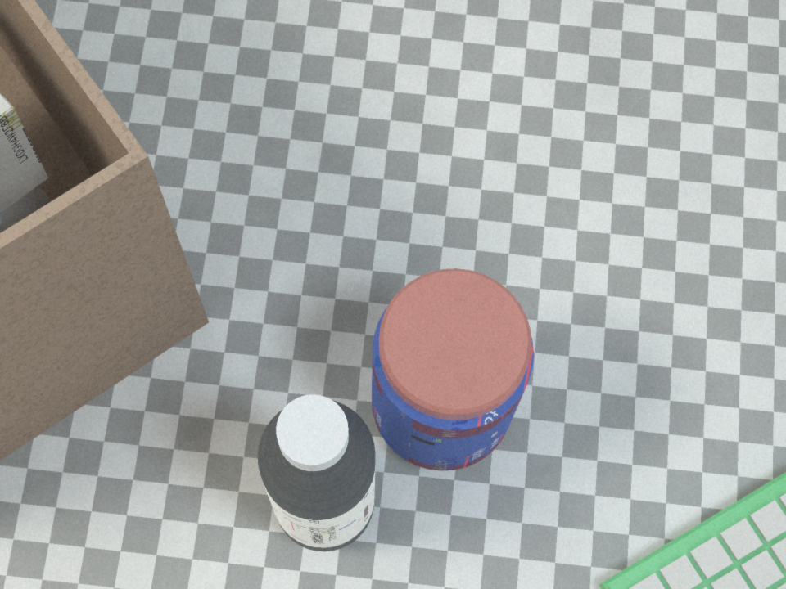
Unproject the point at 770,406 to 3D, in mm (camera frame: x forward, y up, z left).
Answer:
(736, -62, -208)

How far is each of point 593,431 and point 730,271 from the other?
12.6 cm

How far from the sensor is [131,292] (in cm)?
64.2

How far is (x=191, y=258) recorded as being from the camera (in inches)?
29.85

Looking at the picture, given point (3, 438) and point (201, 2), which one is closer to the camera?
point (3, 438)

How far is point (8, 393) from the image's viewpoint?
649 mm

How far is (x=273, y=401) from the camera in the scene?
732 millimetres

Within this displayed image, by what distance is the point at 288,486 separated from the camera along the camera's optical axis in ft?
1.916

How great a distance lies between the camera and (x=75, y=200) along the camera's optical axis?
0.531 meters

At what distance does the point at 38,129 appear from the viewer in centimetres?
77.9

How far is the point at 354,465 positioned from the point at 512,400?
0.089 metres

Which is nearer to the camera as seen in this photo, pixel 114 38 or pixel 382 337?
pixel 382 337

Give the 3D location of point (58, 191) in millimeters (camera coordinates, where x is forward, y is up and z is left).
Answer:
(767, 60, 192)

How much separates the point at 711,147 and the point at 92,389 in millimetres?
382

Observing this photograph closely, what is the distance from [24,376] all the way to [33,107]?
0.207m

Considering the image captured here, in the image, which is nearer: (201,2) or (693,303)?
(693,303)

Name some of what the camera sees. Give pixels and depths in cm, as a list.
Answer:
- jar (449, 368): 61.4 cm

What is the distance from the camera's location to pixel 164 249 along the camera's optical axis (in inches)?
24.62
